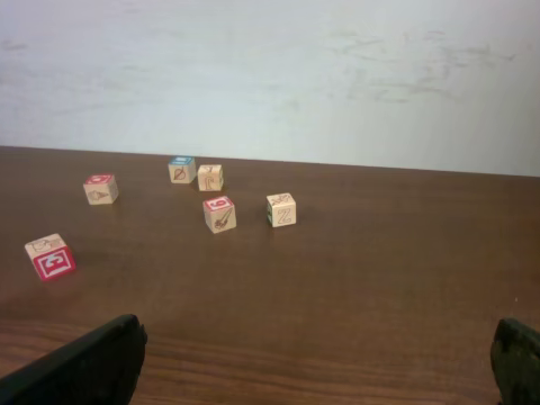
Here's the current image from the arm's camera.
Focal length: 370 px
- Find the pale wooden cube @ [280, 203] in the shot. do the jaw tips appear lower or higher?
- lower
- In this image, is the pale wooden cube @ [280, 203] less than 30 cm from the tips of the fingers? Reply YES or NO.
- NO
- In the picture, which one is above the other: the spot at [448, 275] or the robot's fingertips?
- the spot at [448, 275]
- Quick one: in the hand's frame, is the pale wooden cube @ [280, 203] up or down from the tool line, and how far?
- down: 11.6 cm
